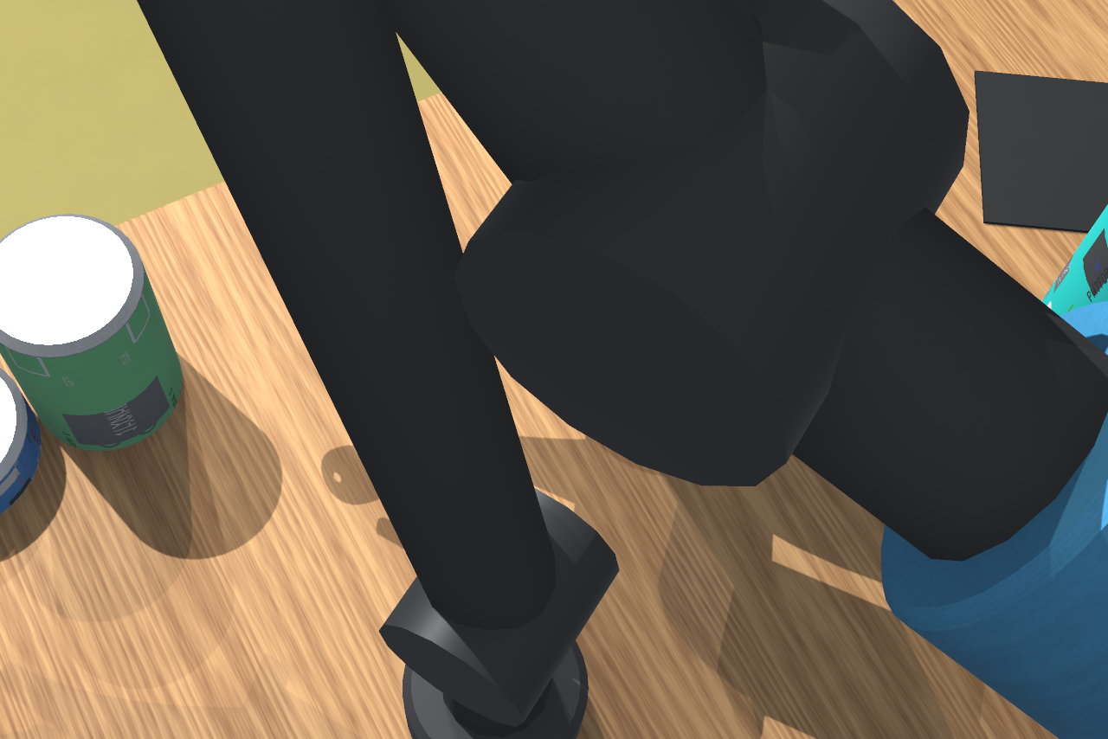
The can seen at x=86, y=332 — depth?
[A] 46 cm
[B] 66 cm
B
Find the depth of the spot at pixel x=835, y=352.
[A] 24 cm
[B] 16 cm
A
Which object has the greater depth, the spot at pixel x=1063, y=199 or the spot at pixel x=390, y=167?
[A] the spot at pixel x=390, y=167
[B] the spot at pixel x=1063, y=199
B
Can you tell how far the spot at pixel x=502, y=2 is from the camera?
[A] 22 cm
[B] 101 cm
[C] 47 cm
[D] 10 cm
A
